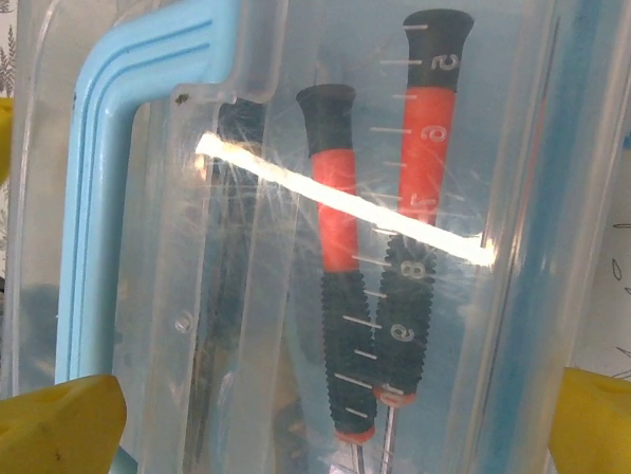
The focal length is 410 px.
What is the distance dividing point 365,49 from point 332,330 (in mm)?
78

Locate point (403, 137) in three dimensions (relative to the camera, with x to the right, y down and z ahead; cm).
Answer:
(2.3, -2.6, 10.8)

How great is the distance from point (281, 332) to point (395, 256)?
0.138ft

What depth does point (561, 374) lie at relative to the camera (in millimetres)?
86

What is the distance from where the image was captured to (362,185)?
4.41 inches

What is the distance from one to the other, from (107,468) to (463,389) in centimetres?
8.3

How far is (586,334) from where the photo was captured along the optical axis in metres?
0.16

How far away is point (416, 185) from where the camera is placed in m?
0.11

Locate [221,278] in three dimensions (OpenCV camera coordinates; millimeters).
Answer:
(-28, 13, 125)

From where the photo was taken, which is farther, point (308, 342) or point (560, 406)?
point (308, 342)

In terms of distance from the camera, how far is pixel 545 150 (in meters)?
0.09

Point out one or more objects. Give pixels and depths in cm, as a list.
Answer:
- lid (247,245): 12.4 cm

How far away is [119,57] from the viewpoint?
11.0 cm

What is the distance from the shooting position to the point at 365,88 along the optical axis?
111 millimetres

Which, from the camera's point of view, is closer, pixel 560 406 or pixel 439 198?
pixel 560 406

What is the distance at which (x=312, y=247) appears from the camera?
11.8 cm

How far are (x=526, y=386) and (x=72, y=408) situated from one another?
0.10m

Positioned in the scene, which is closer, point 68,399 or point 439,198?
point 68,399
